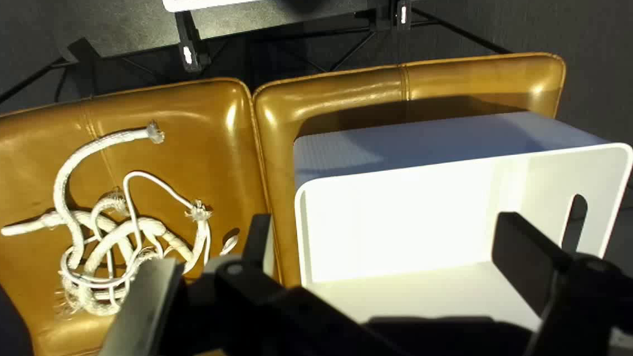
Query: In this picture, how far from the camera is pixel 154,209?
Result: 599 millimetres
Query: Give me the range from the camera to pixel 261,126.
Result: 562 millimetres
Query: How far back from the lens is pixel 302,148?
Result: 526 millimetres
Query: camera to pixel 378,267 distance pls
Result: 677 millimetres
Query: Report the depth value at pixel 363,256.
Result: 666 millimetres
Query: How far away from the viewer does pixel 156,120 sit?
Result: 543 millimetres
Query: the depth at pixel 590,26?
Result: 1249 millimetres
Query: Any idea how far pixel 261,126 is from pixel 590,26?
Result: 1197 millimetres
